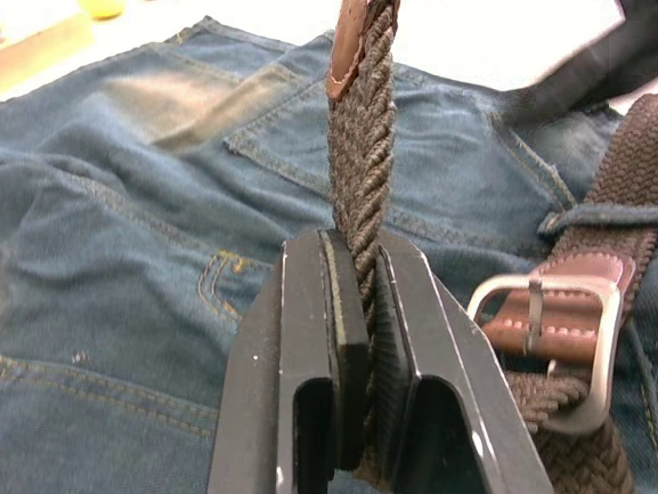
1. The surface at 453,261 — depth?
22.1 centimeters.
2. From where this photo was taken, how far away is the surface at 131,3?
58.5 centimeters.
3. How far is it from the surface at 453,261 over to the surface at 131,3?
59.1 centimeters.
4. Checking: how far is the surface at 118,298 from the surface at 61,426?
6.0 centimeters.
5. What's the distance from my viewpoint to the surface at 34,283?
22.5 centimeters.
6. I want the depth gap: how far behind the surface at 61,426 is the surface at 37,272?
5.2 centimeters.
